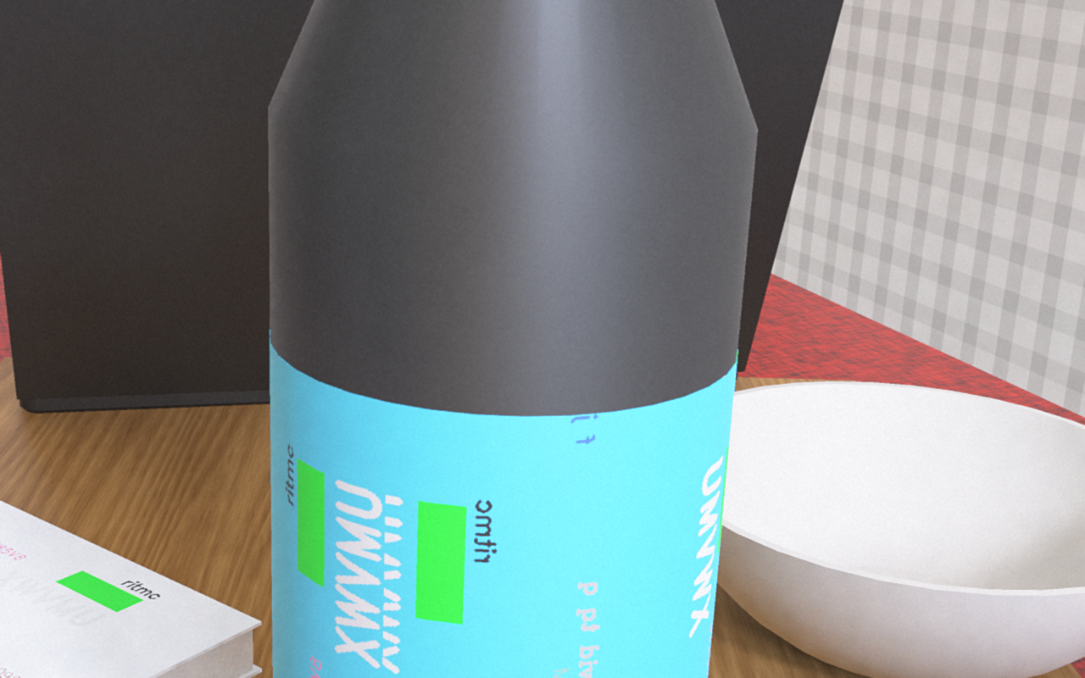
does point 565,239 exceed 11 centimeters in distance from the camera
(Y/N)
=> Y.
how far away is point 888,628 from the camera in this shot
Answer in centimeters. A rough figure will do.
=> 39
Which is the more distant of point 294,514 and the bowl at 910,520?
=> bowl at 910,520
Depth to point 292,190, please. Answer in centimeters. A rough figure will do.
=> 21
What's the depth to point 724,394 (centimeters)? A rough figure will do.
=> 23
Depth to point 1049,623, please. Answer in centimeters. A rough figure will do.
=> 38
